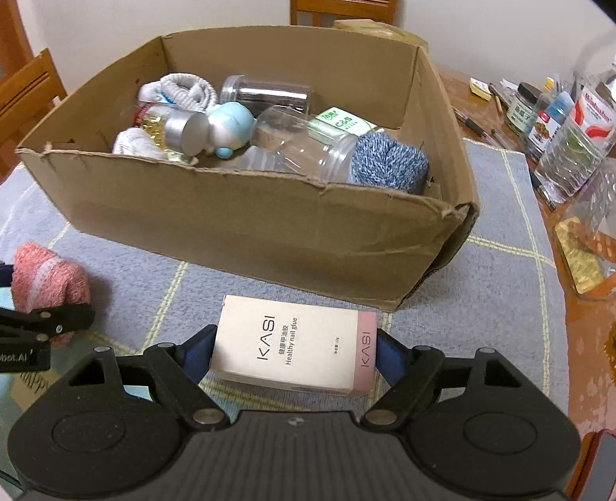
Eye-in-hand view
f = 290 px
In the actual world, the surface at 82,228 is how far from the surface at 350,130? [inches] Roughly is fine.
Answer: About 10 in.
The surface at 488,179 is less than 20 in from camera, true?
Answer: Yep.
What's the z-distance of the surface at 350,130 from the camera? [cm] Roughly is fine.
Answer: About 26 cm.
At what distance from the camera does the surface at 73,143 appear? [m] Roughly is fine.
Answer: About 0.18 m.
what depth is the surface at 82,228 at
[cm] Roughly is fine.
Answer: About 20 cm.
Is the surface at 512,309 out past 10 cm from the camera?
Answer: Yep.
